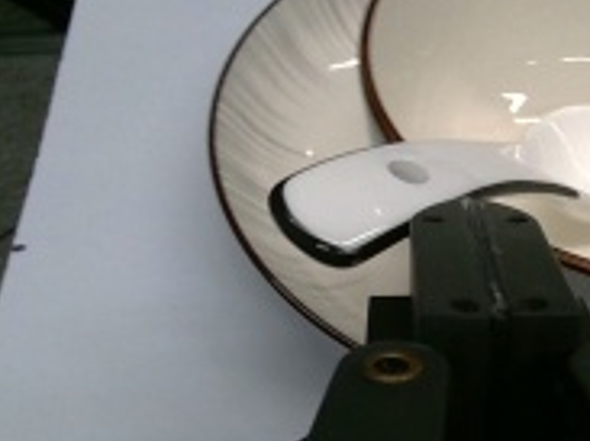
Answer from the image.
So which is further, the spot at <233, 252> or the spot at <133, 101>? spot at <133, 101>
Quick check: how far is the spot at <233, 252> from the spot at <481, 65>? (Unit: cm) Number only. 8.4
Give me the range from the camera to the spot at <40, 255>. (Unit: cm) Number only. 20.8
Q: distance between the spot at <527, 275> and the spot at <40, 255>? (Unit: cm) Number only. 15.7
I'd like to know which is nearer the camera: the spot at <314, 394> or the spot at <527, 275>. spot at <527, 275>
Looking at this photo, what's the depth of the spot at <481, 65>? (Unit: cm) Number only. 17.2
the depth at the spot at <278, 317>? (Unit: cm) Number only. 18.5
